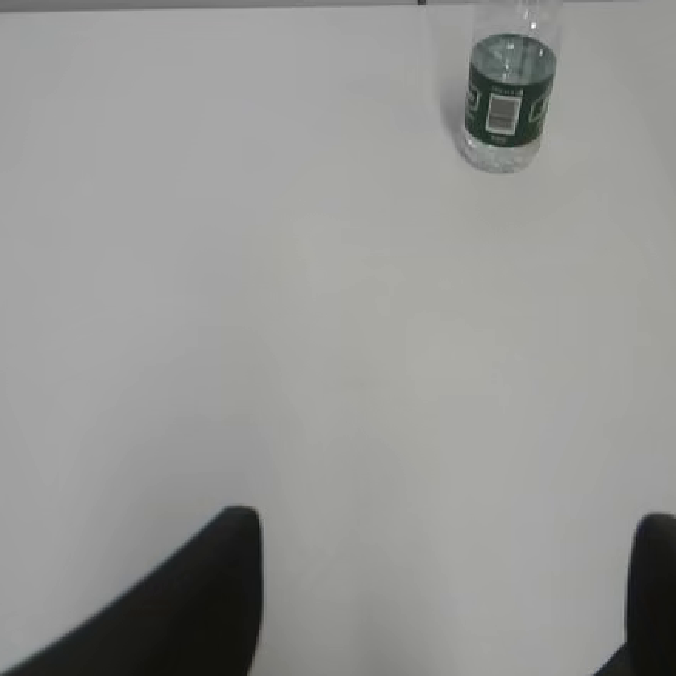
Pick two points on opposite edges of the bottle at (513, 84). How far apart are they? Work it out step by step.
Actual span ≈ 5.5 cm
Edges: (469, 79), (550, 89)
Span in the image = √((550 - 469)² + (89 - 79)²) = 82 px
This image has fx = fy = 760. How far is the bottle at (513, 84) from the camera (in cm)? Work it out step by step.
Distance = focal length · actual span / span in the image = 760 · 5.5 / 82 = 51.0 cm
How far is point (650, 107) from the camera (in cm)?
62.8
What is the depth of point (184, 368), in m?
0.45
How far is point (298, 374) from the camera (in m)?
0.45
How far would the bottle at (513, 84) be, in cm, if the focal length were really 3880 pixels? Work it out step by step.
Distance = focal length · actual span / span in the image = 3880 · 5.5 / 82 = 260.2 cm
